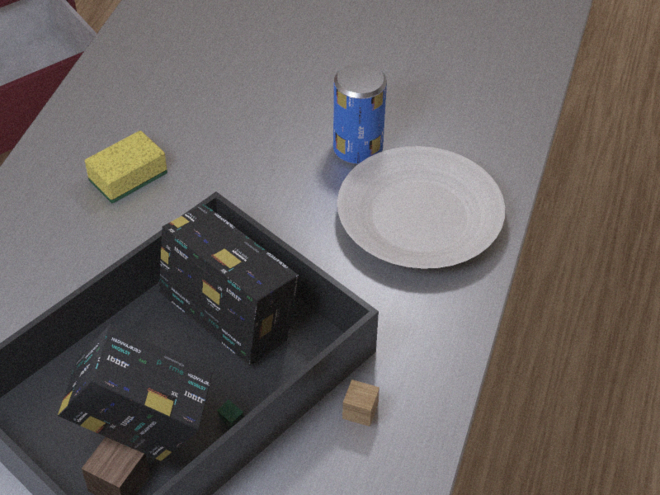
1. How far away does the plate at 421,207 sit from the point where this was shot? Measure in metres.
I'd estimate 1.46 m.
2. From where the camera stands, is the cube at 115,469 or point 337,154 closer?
The cube at 115,469 is in front.
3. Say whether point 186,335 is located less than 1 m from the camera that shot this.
no
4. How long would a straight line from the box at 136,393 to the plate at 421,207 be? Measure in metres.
About 0.50 m apart.
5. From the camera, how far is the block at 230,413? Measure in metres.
About 1.23 m from the camera.
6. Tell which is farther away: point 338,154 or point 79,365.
Looks like point 338,154.
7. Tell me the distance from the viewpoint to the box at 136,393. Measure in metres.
It's about 1.10 m away.
